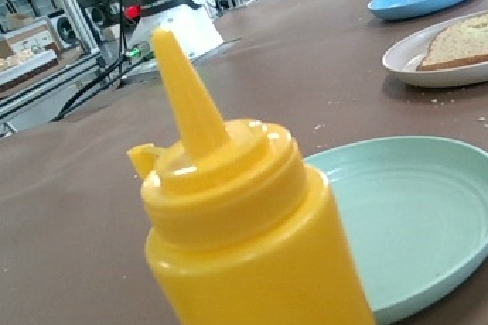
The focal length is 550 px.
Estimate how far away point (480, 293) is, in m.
0.276
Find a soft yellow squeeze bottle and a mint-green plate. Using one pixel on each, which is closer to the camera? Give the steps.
Soft yellow squeeze bottle: at (249, 256), depth ~ 11.3 cm
Mint-green plate: at (422, 199), depth ~ 36.0 cm
Comparison: 11.3 < 36.0
Answer: soft yellow squeeze bottle
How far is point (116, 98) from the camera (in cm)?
103.2
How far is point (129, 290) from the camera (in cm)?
38.7
